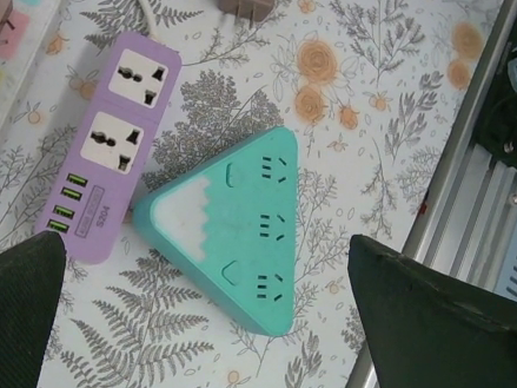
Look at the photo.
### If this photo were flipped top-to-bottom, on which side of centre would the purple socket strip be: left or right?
left

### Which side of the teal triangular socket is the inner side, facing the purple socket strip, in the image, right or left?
left

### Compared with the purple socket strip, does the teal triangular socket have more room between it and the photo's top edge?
yes

